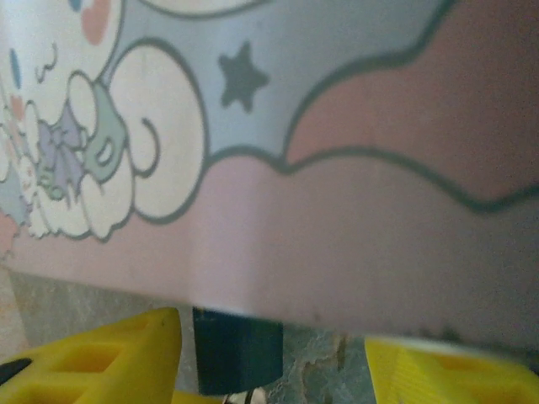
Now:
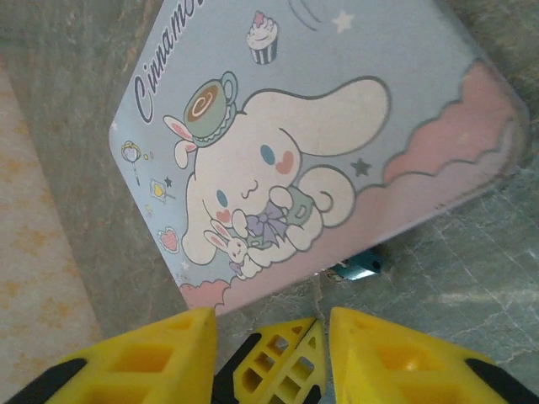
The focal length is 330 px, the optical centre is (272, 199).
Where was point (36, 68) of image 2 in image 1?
out of view
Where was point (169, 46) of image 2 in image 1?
out of view
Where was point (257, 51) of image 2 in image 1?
out of view
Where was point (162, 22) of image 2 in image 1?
out of view
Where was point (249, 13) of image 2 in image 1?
out of view
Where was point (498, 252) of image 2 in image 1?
out of view
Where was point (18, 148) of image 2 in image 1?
out of view
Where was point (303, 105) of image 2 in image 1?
out of view
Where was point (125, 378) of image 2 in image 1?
on the gripper
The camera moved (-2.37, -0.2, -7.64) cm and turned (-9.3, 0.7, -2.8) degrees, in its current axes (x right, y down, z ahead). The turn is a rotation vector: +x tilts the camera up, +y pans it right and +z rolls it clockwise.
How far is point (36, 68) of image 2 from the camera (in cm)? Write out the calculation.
Match in image 1: out of view, so can't triangulate
Estimated depth ≈ 46.3 cm
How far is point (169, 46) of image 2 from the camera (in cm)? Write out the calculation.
Match in image 1: out of view, so can't triangulate
Estimated depth ≈ 14.4 cm
